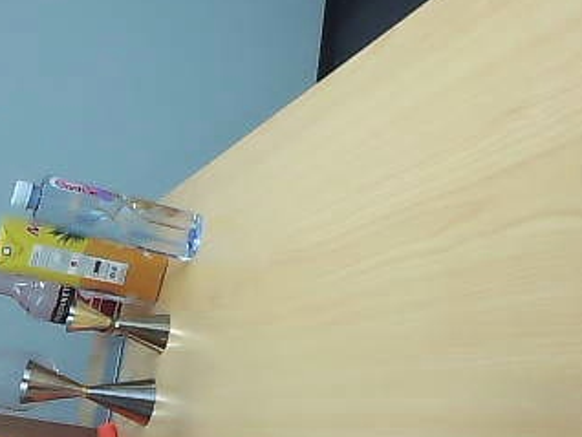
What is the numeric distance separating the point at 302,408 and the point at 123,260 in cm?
50.4

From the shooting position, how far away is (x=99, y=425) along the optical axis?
1.240 metres

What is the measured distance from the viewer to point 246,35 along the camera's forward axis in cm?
248.6

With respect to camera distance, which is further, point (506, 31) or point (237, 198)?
point (237, 198)

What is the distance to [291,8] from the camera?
101.90 inches

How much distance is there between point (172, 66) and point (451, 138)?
72.77 inches

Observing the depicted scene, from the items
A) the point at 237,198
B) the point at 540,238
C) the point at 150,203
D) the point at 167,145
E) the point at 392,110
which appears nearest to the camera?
the point at 540,238

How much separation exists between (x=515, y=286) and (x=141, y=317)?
688 mm

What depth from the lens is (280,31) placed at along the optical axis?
255.2 centimetres

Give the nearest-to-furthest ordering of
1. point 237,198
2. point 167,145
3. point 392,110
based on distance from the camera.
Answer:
point 392,110
point 237,198
point 167,145

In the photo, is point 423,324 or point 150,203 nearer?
point 423,324

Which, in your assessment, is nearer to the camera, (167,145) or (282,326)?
(282,326)

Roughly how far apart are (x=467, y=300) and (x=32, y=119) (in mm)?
1793

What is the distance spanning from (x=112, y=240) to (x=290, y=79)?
5.116ft

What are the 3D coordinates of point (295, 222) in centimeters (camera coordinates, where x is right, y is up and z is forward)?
(0.4, -0.3, 80.0)

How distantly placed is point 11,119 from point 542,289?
1.850 metres

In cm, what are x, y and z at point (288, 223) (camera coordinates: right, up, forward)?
(-0.3, -0.5, 81.3)

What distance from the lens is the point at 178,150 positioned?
230.8cm

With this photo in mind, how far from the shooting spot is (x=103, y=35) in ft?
7.396

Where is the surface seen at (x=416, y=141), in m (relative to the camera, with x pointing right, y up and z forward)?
(0.094, 0.058, 0.632)

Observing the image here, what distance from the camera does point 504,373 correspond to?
1.610ft

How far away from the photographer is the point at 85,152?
2.173 meters

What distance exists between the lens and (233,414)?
83.0 centimetres
